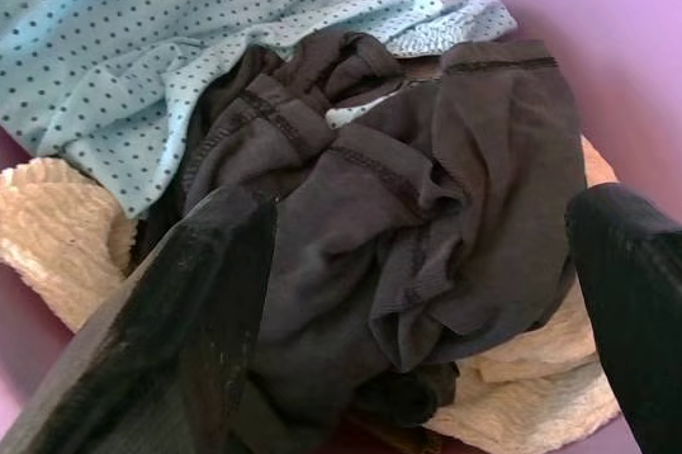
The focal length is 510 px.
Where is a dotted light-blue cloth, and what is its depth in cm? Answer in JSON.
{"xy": [100, 48], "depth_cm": 19.5}
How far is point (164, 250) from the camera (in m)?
0.071
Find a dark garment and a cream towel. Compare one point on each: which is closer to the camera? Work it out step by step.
Dark garment: at (143, 350), depth ≈ 5.6 cm
Cream towel: at (56, 226), depth ≈ 15.3 cm
Compare the depths: 5.6 < 15.3
Answer: dark garment
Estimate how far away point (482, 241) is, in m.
0.181
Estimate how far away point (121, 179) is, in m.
0.181
